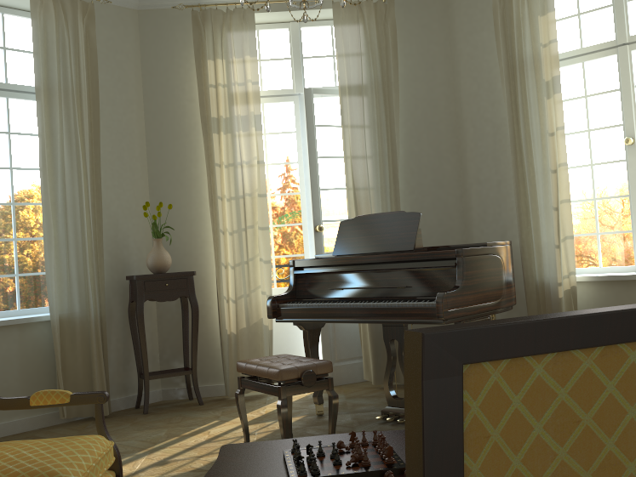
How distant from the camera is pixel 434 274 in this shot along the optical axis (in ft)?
15.4

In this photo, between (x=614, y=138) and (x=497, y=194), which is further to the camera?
(x=497, y=194)

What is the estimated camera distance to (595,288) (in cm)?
597

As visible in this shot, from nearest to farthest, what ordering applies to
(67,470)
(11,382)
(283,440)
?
1. (67,470)
2. (283,440)
3. (11,382)

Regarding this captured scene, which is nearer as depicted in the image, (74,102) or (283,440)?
(283,440)

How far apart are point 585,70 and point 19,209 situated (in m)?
4.83

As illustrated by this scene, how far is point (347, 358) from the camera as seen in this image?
6839 mm

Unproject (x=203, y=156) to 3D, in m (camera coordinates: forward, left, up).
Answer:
(6.75, 1.03, 0.73)

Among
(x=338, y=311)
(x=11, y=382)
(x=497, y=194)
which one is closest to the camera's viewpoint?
(x=338, y=311)

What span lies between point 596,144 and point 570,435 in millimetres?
5798

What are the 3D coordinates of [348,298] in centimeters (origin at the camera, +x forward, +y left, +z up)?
(515, -21, -41)

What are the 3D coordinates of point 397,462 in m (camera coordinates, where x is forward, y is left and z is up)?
(2.37, -0.25, -0.70)

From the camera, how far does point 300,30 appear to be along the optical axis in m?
7.10

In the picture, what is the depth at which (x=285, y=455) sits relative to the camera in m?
2.55

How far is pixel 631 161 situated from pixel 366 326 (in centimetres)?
257

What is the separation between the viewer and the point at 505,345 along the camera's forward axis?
2.80ft

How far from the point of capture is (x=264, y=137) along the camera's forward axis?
279 inches

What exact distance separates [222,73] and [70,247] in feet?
6.48

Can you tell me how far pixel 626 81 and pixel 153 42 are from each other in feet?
13.3

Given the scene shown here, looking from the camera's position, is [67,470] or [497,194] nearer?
[67,470]

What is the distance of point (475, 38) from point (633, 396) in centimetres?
612

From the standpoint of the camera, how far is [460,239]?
22.3 ft

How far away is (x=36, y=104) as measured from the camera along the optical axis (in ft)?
19.1
